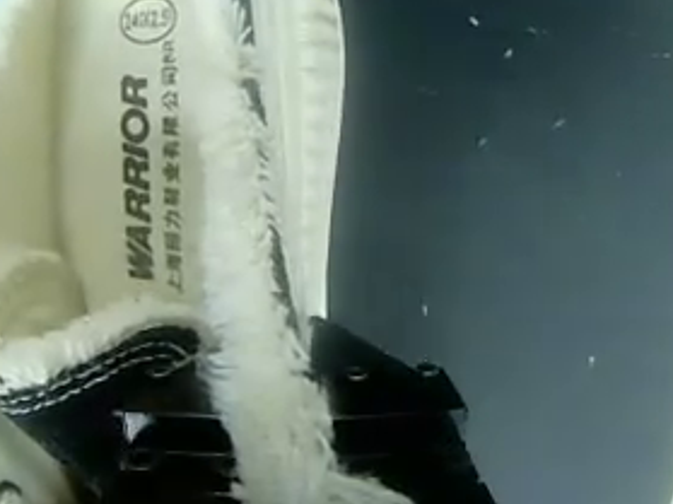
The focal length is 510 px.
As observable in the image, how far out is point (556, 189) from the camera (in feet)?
0.645

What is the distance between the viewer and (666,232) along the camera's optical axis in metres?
0.188

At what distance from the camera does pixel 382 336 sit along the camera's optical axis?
0.225m

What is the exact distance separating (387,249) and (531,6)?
12.0cm

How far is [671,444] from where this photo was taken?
8.00 inches

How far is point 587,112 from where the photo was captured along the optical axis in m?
0.188

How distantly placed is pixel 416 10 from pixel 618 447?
8.89 inches

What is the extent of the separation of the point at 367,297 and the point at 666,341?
14.1 centimetres

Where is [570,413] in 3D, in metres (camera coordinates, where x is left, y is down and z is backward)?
(-0.107, 0.079, -0.212)

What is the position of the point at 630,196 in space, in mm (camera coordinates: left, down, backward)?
(-124, -16, -190)

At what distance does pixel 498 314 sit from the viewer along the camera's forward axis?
21.1 centimetres

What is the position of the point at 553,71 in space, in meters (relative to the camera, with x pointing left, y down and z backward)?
(-0.091, -0.069, -0.188)

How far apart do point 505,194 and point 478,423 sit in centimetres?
10.5

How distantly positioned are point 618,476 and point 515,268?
130 mm

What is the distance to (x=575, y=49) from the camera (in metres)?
0.184

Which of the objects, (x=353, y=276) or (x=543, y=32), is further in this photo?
(x=353, y=276)

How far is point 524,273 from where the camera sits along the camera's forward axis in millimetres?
206

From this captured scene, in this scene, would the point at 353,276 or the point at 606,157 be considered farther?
the point at 353,276

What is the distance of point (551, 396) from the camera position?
0.212 m

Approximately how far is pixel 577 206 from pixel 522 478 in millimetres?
132
